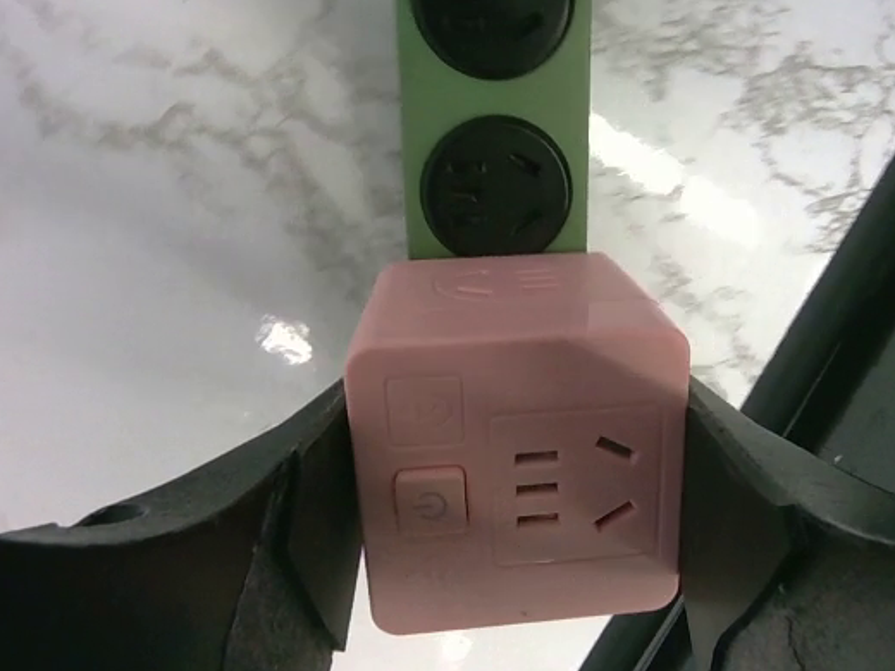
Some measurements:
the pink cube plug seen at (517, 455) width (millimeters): 56
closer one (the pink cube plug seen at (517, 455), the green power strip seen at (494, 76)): pink cube plug
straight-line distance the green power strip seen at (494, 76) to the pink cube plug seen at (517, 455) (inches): 3
